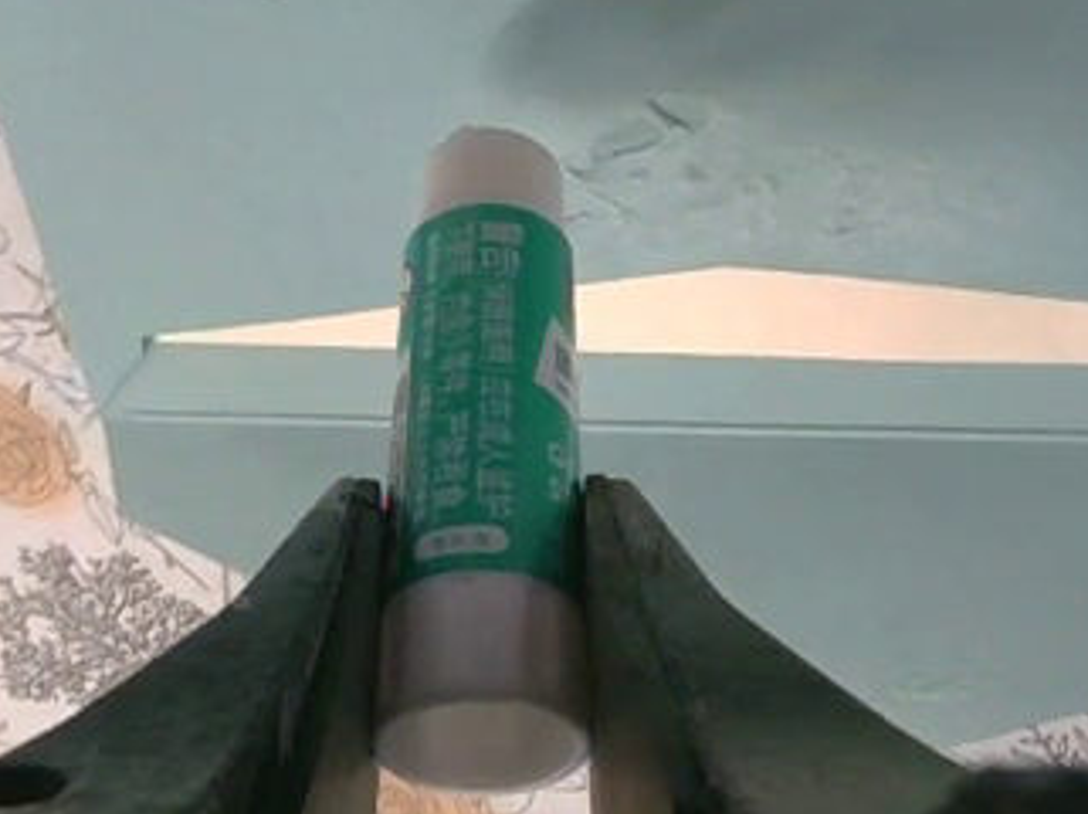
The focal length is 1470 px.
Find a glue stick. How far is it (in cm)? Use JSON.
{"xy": [482, 635], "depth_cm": 12.5}
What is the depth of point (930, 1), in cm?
17.9
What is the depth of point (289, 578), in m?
0.111
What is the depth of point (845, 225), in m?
0.198
